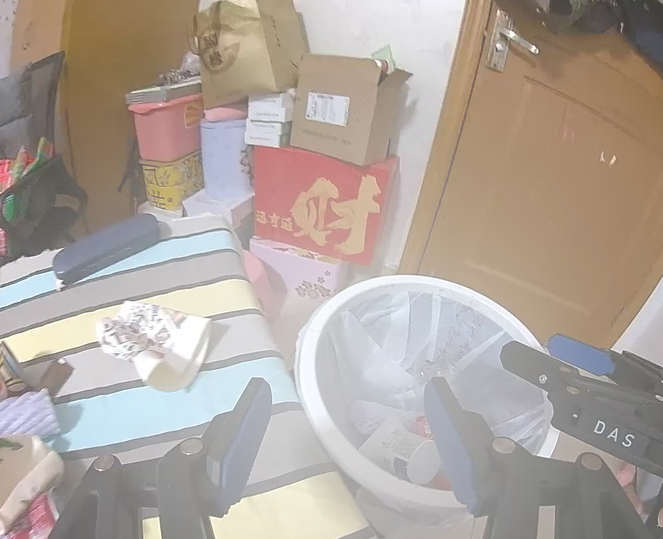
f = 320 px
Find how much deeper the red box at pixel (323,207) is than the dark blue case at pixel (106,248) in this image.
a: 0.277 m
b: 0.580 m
b
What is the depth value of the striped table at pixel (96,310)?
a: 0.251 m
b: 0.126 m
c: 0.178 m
a
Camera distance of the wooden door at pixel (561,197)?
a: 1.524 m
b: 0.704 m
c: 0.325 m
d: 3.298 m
b
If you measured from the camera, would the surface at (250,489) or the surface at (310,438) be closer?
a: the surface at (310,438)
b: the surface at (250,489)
b
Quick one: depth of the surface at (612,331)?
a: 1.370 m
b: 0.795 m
b
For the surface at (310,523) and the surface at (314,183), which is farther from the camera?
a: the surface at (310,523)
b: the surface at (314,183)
b
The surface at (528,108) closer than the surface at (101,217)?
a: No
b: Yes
b
